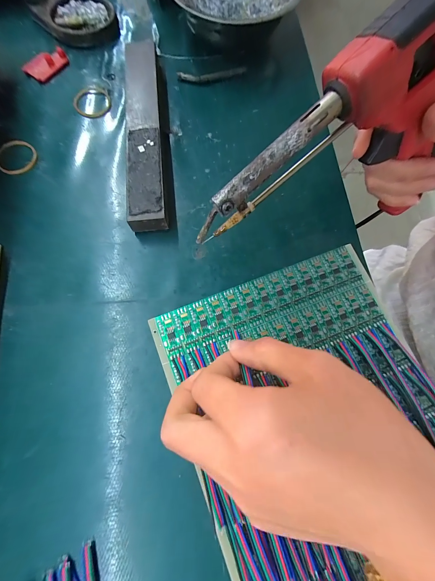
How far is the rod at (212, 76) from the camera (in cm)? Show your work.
Edges: (178, 79), (246, 72)
Real size ≈ 6.7 cm
Apparent size = √((246 - 178)² + (79 - 72)²) = 68 px
Focal length ≈ 250 px
Distance from the camera = focal length × real size / apparent size = 250 × 6.7 / 68 = 24.6 cm
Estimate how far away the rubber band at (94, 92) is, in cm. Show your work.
Edges: (73, 102), (111, 102)
Real size ≈ 3.6 cm
Apparent size = 111 - 73 = 38 px
Distance from the camera = focal length × real size / apparent size = 250 × 3.6 / 38 = 23.7 cm
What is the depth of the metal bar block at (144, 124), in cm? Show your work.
Edges: (135, 42), (148, 231)
Real size ≈ 16.4 cm
Apparent size = √((148 - 135)² + (231 - 42)²) = 189 px
Distance from the camera = focal length × real size / apparent size = 250 × 16.4 / 189 = 21.7 cm
